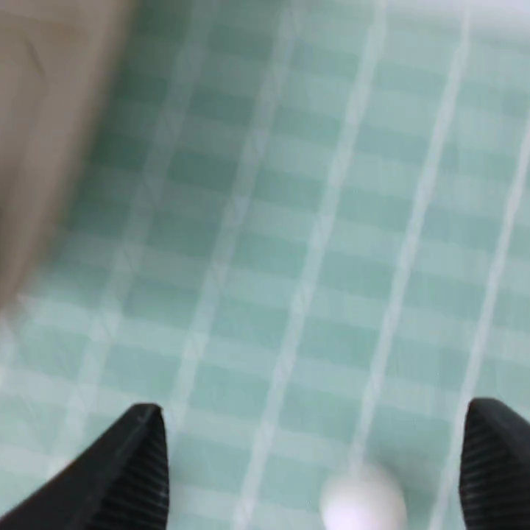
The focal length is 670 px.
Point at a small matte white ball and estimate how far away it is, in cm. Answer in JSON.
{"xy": [362, 501], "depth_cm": 34.4}
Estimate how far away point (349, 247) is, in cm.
36.2
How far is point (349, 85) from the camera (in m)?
0.375
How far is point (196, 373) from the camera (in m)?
0.353
